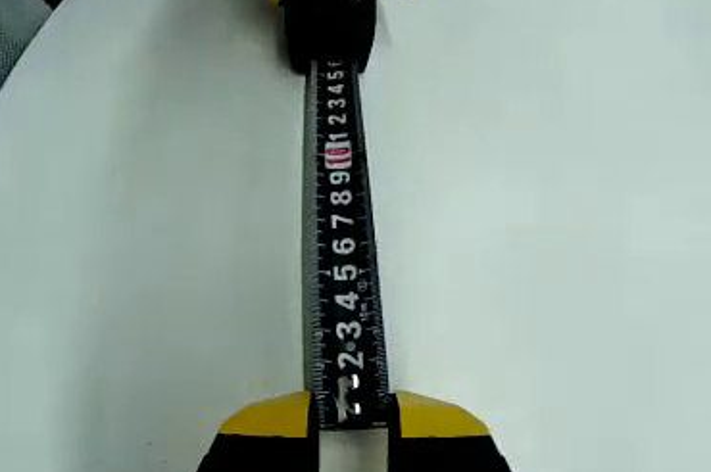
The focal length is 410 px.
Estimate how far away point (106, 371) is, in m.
0.13
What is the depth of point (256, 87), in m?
0.20
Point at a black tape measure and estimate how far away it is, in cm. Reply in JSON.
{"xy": [348, 378], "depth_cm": 11.7}
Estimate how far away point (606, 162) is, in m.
0.18
